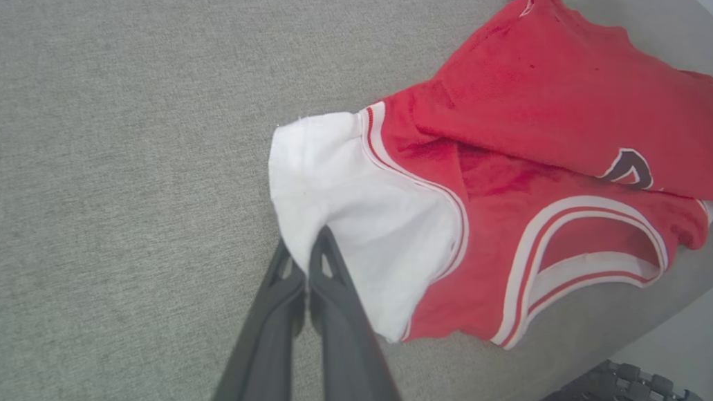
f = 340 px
From where the picture was taken, point (1, 392) is about 0.130 meters away.
Checking point (181, 316) against point (560, 207), the farther from the camera turns out to be point (560, 207).
In camera coordinates, point (314, 97) has a depth of 0.230 meters.
Of point (543, 190) and point (223, 253), the shallower in depth is point (223, 253).
The depth at point (199, 228) is 0.178 meters.
Between point (223, 253) and point (1, 392), the distance is 0.118 meters.
